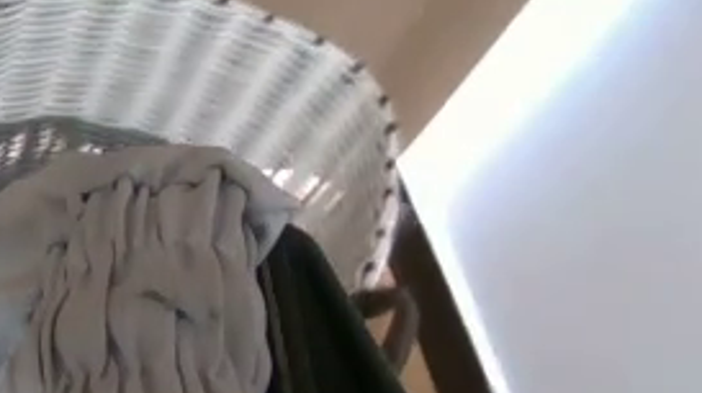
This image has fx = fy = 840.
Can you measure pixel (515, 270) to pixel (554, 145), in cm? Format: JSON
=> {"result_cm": 14.7}
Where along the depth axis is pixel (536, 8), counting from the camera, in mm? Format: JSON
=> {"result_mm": 974}
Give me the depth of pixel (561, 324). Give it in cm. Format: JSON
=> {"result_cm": 94.4}
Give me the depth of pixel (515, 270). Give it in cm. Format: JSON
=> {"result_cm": 99.1}
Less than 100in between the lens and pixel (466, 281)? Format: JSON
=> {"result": true}
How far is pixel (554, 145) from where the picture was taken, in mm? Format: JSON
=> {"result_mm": 942}
